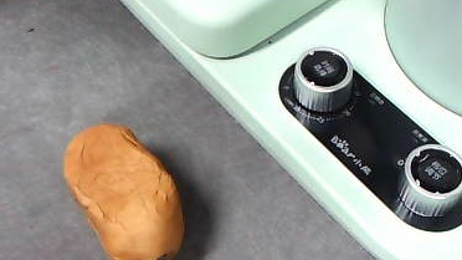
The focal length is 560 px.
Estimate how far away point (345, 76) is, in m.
0.31
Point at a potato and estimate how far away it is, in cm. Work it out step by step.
Location: (124, 189)
Edges: (87, 218), (166, 173)
Span in pixels = sqrt((166 - 87)^2 + (218 - 173)^2) = 91 px
Actual span: about 4.7 cm
Distance = focal length * actual span / span in pixels = 560 * 4.7 / 91 = 28.9 cm
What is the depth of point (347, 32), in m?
0.36
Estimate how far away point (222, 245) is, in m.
0.34
